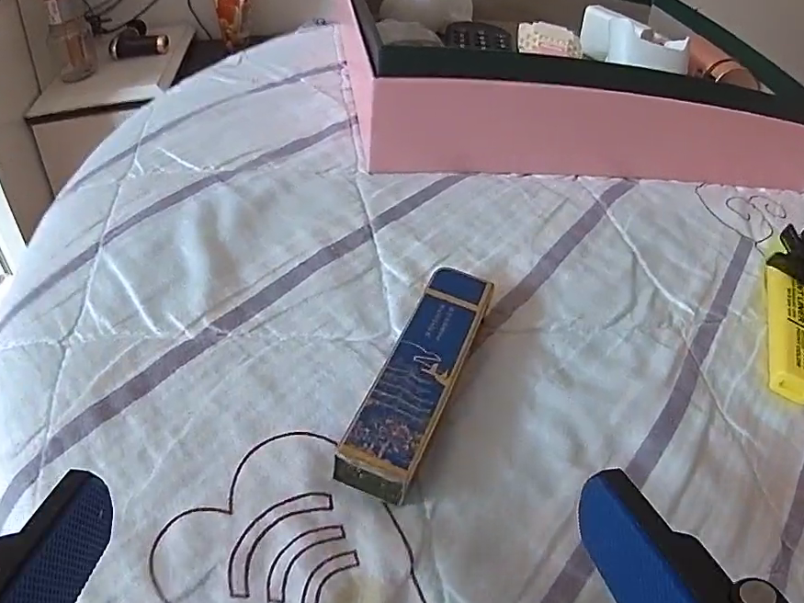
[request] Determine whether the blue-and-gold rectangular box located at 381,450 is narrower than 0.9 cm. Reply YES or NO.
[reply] NO.
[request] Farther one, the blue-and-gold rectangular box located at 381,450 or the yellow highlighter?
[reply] The more distant is the yellow highlighter.
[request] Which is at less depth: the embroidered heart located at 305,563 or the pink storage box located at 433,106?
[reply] The embroidered heart, I think.
